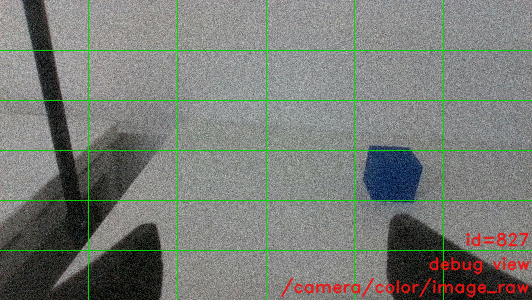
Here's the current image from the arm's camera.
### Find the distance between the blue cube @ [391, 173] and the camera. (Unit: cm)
44.5

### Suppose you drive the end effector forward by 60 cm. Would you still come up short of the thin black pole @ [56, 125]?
no

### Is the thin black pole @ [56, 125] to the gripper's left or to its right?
left

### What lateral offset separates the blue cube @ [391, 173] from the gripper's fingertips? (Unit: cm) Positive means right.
+14.5

